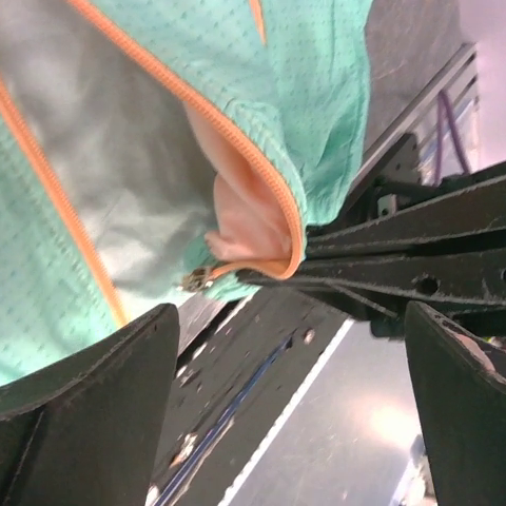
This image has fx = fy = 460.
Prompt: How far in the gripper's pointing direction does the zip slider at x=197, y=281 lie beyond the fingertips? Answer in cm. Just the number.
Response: 4.1

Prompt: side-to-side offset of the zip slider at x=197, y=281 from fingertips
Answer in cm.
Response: 4.2 left

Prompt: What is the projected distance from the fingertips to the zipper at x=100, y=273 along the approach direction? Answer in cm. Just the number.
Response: 4.9

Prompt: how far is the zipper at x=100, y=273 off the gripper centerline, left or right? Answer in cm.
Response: 9.0 left

